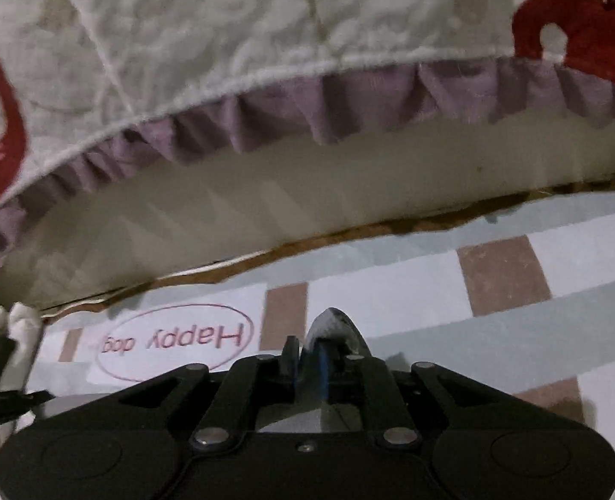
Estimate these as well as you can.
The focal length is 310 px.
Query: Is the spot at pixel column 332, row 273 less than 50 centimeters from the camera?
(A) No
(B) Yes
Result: (B) Yes
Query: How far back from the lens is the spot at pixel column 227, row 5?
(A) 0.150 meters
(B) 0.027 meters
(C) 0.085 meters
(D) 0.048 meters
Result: (A) 0.150 meters
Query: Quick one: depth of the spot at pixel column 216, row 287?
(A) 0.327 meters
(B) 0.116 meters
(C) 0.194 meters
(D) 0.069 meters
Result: (A) 0.327 meters
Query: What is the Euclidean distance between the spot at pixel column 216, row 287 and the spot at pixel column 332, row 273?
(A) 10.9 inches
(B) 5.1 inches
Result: (B) 5.1 inches
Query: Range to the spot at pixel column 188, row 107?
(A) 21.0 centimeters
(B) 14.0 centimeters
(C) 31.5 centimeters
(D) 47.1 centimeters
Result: (A) 21.0 centimeters
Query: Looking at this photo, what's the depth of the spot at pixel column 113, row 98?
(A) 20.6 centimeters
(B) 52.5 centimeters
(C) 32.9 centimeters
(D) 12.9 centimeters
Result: (A) 20.6 centimeters
